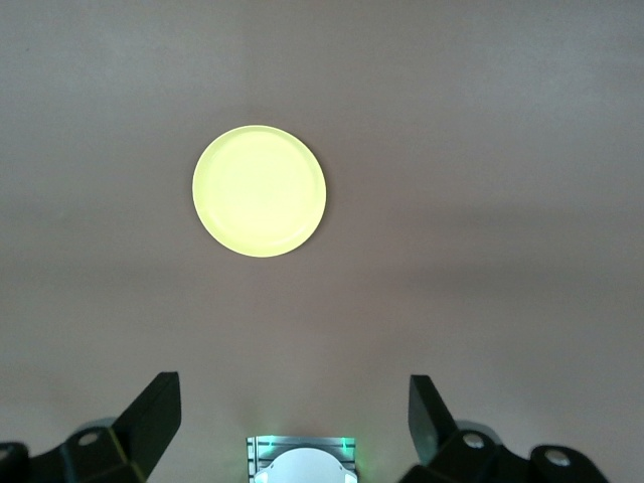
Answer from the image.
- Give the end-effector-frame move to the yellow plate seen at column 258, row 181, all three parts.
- left: 7.9 cm, up: 10.1 cm and forward: 39.8 cm
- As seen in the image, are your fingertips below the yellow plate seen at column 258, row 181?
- yes
